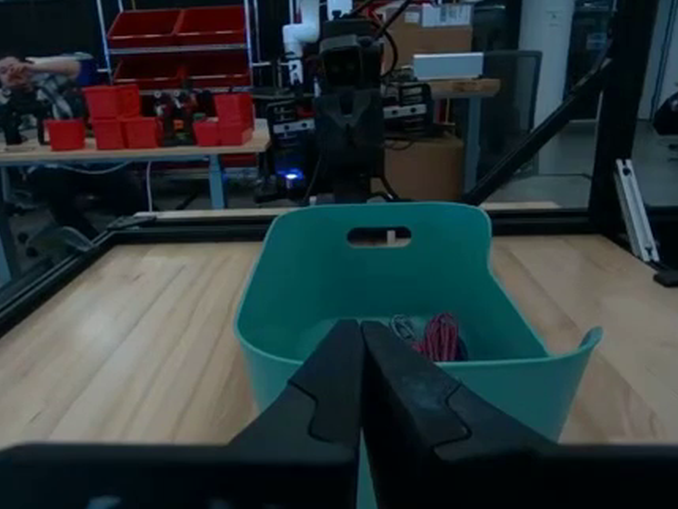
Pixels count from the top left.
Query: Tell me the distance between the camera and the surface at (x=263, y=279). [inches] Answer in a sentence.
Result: In this image, the depth of the surface at (x=263, y=279) is roughly 15.0 inches.
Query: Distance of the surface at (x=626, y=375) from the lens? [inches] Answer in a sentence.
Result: The range from the camera to the surface at (x=626, y=375) is 16.8 inches.
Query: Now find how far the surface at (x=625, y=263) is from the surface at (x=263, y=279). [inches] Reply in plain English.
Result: Straight-line distance, the surface at (x=263, y=279) to the surface at (x=625, y=263): 19.5 inches.
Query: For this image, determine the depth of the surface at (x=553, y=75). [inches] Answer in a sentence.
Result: Along the camera's viewing axis, the surface at (x=553, y=75) is 181.9 inches out.
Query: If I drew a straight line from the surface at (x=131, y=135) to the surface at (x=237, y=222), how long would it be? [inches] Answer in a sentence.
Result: A straight line from the surface at (x=131, y=135) to the surface at (x=237, y=222) would be 66.2 inches long.
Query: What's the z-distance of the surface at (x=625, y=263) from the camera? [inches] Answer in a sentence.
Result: The estimated depth of the surface at (x=625, y=263) from the camera is 25.7 inches.
